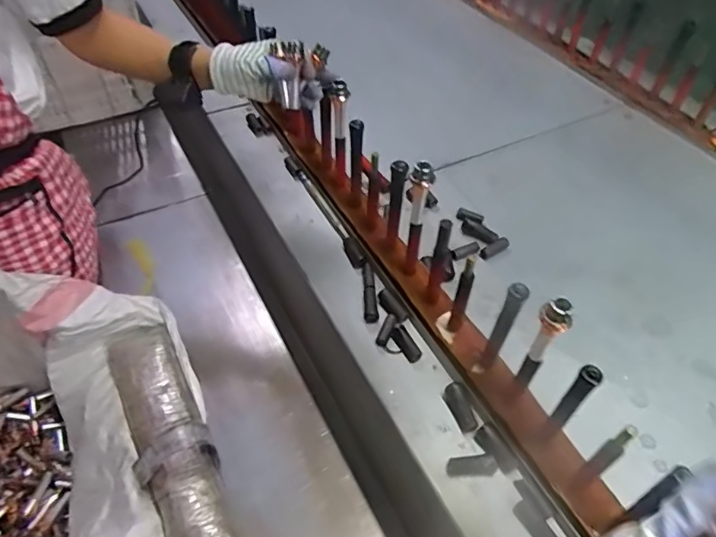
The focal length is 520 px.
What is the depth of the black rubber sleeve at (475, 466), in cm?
53.5
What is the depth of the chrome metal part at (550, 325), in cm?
46.5
